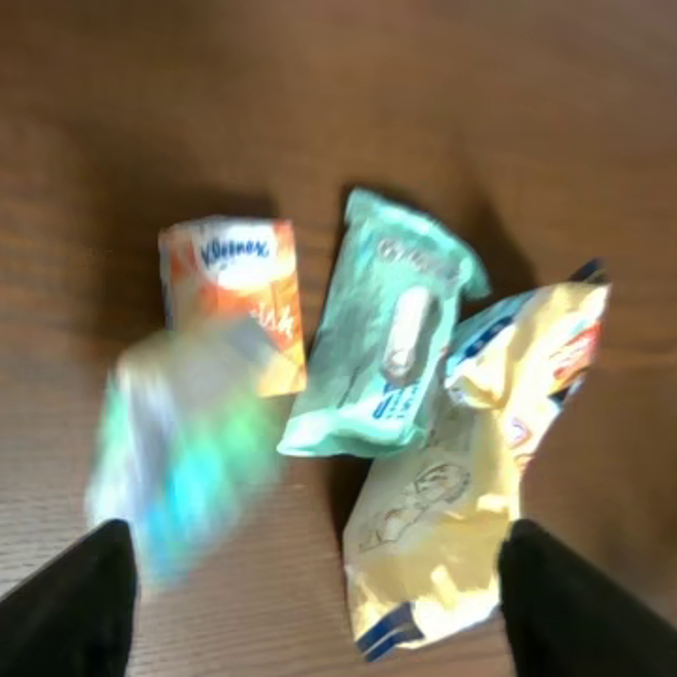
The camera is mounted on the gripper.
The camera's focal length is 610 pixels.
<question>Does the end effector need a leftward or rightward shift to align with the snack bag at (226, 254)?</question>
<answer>left</answer>
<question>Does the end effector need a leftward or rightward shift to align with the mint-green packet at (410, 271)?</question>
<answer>right</answer>
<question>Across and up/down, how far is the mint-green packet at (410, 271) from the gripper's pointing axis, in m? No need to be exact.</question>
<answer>right 0.04 meters, then down 0.02 meters</answer>
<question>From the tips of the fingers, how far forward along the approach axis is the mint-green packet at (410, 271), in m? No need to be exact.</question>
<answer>around 0.19 meters</answer>
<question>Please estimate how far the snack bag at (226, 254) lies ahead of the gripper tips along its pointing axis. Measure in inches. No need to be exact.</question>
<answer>around 6 inches</answer>
